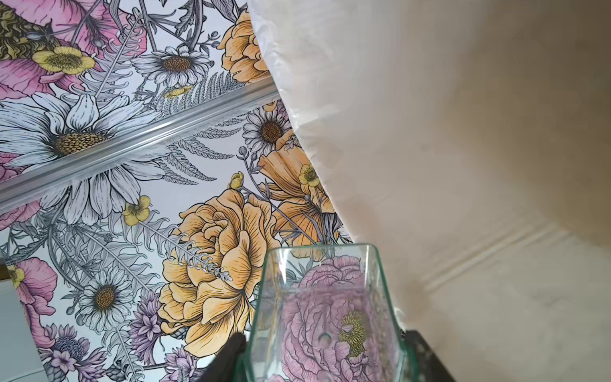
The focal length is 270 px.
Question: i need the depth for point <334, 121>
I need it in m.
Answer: 0.219

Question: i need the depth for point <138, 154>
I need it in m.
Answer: 0.665

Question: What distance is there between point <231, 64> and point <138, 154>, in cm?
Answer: 30.7

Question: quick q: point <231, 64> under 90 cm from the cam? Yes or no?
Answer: yes

